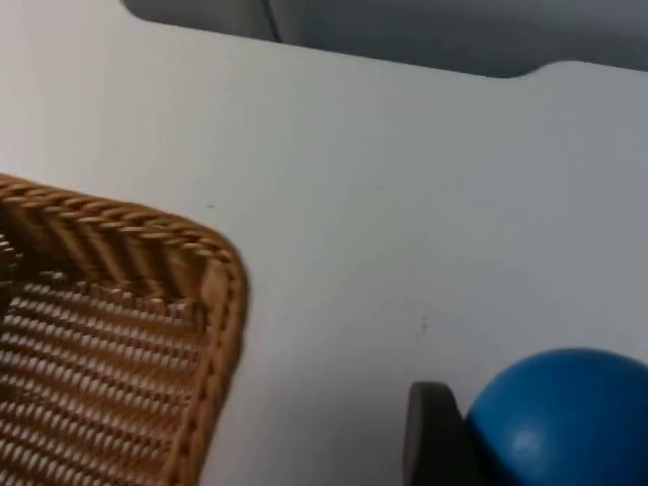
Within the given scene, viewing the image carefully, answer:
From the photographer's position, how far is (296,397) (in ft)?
1.395

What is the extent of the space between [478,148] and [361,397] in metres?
0.210

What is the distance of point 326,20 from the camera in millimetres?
570

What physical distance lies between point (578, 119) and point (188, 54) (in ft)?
1.070

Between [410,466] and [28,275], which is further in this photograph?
[28,275]

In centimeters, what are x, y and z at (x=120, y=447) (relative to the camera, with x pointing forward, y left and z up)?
(41.3, 13.4, -12.4)

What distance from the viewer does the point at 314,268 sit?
457 millimetres

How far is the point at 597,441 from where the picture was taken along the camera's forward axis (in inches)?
3.85

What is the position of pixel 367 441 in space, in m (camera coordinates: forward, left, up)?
(0.410, -0.029, -0.120)

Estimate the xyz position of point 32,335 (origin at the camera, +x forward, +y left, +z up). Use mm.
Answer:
(454, 211, -55)

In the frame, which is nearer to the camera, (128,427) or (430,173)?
(128,427)

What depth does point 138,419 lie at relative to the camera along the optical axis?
1.374 ft

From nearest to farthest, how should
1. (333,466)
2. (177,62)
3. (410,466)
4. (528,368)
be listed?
1. (410,466)
2. (528,368)
3. (333,466)
4. (177,62)

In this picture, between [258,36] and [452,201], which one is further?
[258,36]

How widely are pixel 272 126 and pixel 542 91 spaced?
0.214 meters

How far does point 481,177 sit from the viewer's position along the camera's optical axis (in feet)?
1.533

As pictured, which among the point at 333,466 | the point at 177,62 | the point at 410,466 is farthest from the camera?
the point at 177,62

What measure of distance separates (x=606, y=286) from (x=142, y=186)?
356 mm

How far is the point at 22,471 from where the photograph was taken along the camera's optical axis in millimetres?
411

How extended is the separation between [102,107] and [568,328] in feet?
1.346

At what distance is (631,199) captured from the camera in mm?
447

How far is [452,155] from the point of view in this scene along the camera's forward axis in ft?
1.563

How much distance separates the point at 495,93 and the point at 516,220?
110 millimetres
